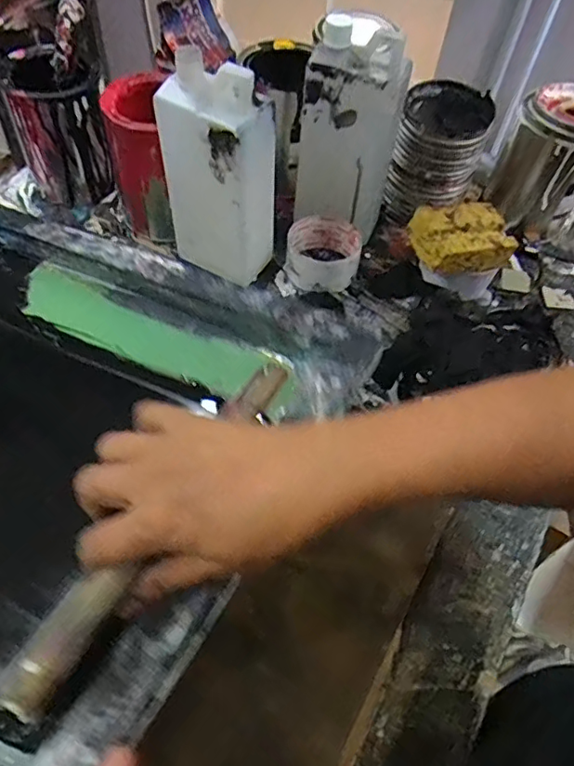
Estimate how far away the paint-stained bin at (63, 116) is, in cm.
67.6
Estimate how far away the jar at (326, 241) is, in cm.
63.6
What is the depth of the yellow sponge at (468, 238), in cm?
60.0
